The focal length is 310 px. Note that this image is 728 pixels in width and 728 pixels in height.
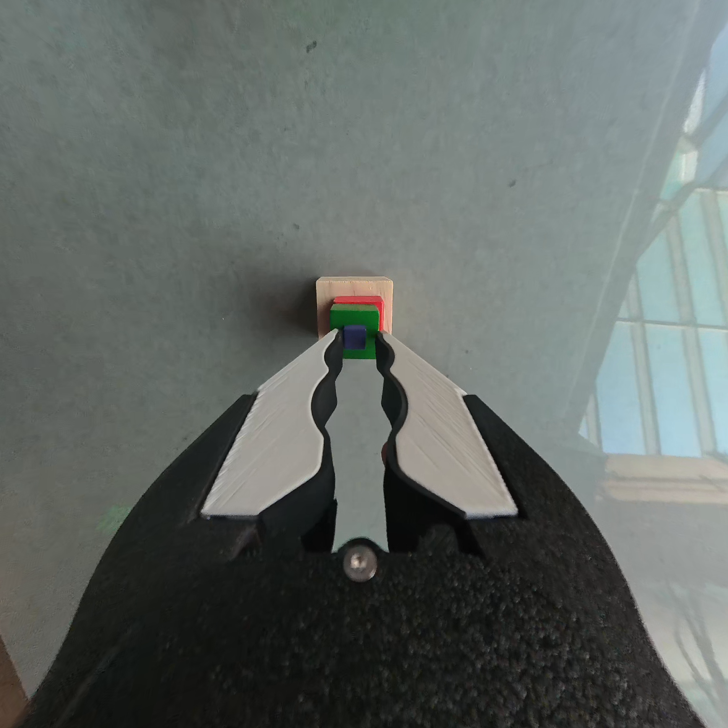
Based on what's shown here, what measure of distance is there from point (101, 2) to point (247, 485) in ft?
0.997

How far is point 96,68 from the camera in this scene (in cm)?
19.6

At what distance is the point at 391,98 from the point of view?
0.691 feet

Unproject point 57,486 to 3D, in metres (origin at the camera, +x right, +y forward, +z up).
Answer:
(-0.291, 0.292, -0.116)

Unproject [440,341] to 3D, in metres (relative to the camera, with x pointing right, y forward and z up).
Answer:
(0.067, 0.269, 0.020)

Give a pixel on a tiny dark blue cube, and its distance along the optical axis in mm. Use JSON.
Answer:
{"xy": [352, 336], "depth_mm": 153}

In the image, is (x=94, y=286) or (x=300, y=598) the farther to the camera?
(x=94, y=286)

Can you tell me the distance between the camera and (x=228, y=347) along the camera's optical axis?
0.259 metres

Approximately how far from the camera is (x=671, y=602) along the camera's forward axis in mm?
399

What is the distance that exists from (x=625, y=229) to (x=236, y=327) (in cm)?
32.4

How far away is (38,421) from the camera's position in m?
0.270

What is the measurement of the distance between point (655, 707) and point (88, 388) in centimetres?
35.4

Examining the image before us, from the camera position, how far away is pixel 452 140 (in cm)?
22.1

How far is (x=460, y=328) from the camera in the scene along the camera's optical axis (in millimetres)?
266

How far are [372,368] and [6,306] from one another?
291 mm

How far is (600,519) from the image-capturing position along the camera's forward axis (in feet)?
1.137

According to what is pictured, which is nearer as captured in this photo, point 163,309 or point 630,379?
point 163,309

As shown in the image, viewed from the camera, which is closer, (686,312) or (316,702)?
(316,702)
